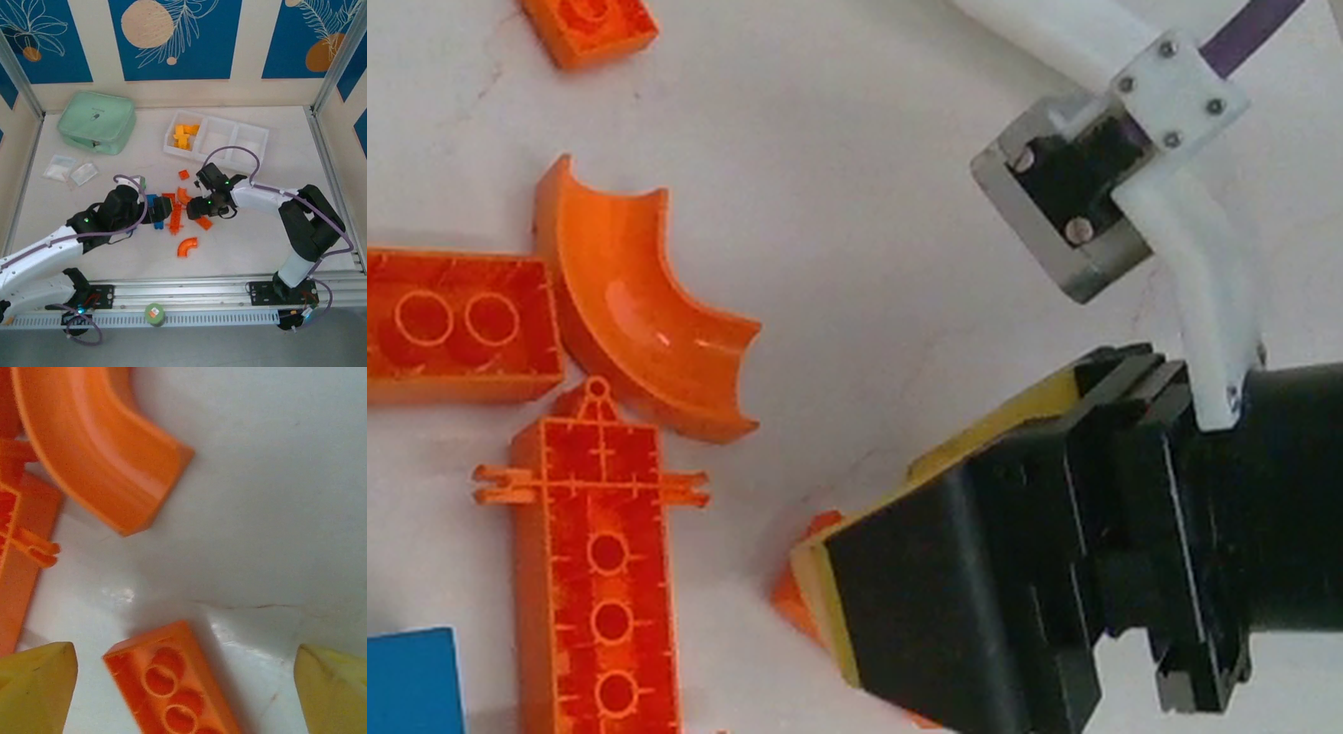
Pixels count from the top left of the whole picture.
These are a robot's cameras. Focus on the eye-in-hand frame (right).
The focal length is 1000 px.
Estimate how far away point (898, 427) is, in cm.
32.2
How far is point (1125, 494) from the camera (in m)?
0.187
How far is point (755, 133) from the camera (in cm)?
32.2
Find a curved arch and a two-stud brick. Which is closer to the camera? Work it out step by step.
Curved arch: at (644, 298), depth: about 26.7 cm
Two-stud brick: at (441, 323), depth: about 23.1 cm
Compare the depths: 23.1 < 26.7
Closer to the camera: two-stud brick
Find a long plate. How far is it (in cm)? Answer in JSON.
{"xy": [599, 628], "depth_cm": 23.3}
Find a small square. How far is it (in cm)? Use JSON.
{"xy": [586, 6], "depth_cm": 29.1}
